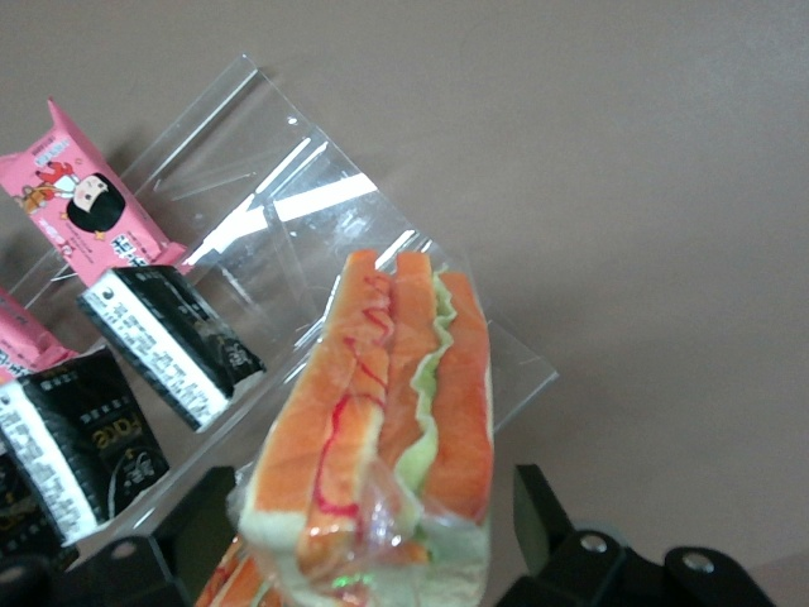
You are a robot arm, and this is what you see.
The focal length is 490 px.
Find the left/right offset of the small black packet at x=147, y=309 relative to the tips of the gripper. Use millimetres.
98mm to the left or so.
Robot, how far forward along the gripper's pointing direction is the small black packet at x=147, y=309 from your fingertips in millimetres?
Roughly 49mm.
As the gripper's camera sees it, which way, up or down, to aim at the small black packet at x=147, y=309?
Shift up, then it points at the small black packet at x=147, y=309.
